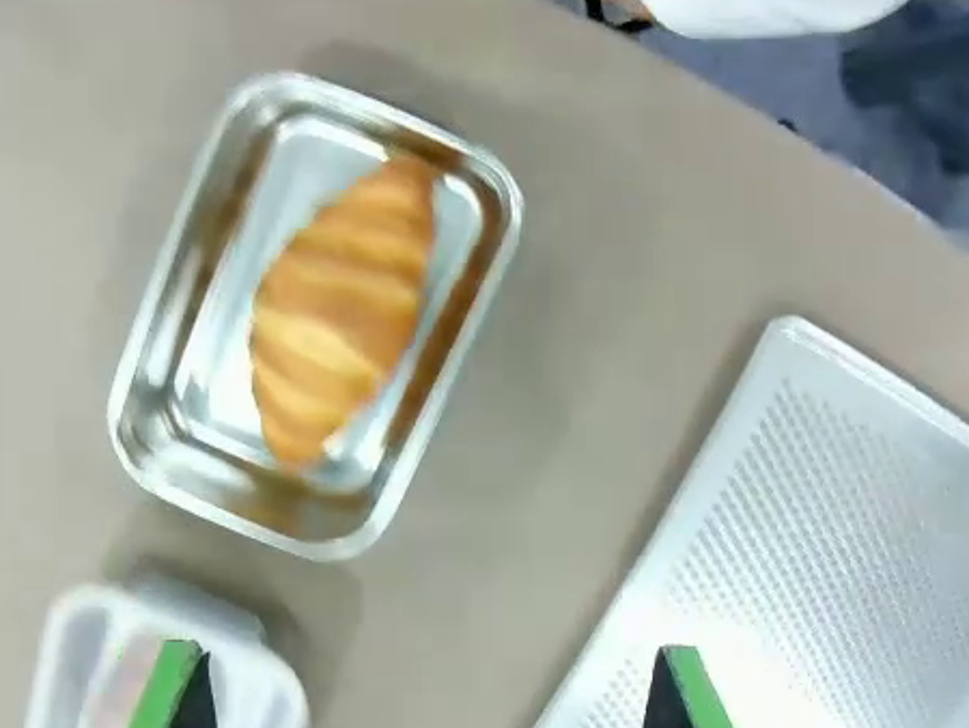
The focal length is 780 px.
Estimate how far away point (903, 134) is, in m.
1.142
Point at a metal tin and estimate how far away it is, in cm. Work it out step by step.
Position in the image: (296, 136)
Endpoints: (161, 252), (453, 380)
Size in the image = sqrt((453 - 161)^2 + (380 - 252)^2) = 319 px
Physical size: about 13.0 cm
Distance from the camera = focal length * physical size / size in the image = 780 * 13.0 / 319 = 31.8 cm
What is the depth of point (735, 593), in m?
0.397
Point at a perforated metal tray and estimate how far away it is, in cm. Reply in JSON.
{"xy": [866, 567], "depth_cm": 39.4}
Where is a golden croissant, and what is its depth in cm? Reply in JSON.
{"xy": [339, 298], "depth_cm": 30.9}
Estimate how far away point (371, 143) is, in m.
0.329
